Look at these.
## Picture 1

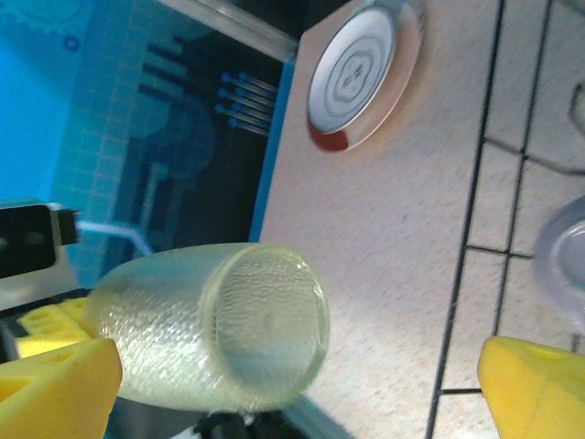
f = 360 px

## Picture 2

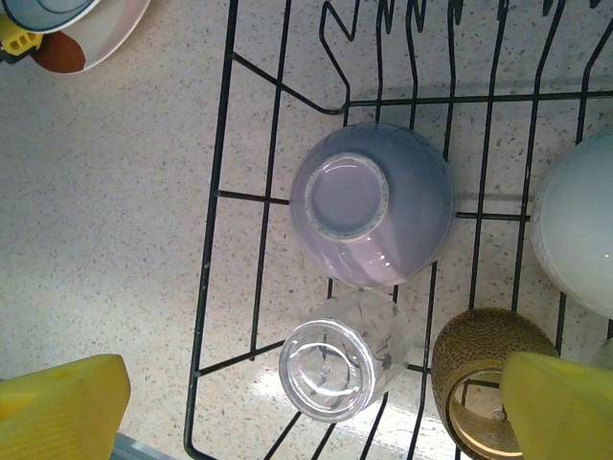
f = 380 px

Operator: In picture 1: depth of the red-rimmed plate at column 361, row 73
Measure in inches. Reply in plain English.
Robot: Close to 22.2 inches.
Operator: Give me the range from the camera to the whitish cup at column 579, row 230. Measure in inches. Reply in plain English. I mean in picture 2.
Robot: I'd say 7.3 inches.
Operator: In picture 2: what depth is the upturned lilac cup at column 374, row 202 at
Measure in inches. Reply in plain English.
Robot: Depth: 8.2 inches.
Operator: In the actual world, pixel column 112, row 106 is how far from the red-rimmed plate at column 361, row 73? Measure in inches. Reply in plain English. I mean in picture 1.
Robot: 19.0 inches
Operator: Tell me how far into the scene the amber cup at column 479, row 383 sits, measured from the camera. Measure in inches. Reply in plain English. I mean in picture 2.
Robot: Close to 10.0 inches.
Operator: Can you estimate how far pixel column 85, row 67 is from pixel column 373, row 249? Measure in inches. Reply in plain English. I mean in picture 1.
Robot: It's about 24.7 inches.
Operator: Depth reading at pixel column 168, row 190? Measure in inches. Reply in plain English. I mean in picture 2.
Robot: It's roughly 15.4 inches from the lens.
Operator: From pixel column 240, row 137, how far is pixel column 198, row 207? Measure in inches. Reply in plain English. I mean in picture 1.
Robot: Just about 7.5 inches.
